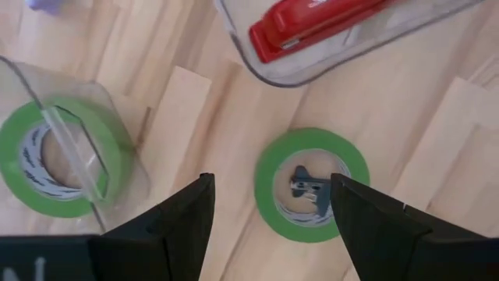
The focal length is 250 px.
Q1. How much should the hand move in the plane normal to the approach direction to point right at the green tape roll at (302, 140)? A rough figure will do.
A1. Right by 2 inches, down by 1 inch.

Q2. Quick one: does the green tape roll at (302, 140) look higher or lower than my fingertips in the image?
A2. In the image, the green tape roll at (302, 140) appears higher than the fingertips.

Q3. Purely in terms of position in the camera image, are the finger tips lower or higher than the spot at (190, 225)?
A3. The finger tips are higher in the camera image.

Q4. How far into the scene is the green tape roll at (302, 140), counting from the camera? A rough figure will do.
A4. 10 inches.

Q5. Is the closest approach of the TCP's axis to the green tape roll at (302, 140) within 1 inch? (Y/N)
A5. N.

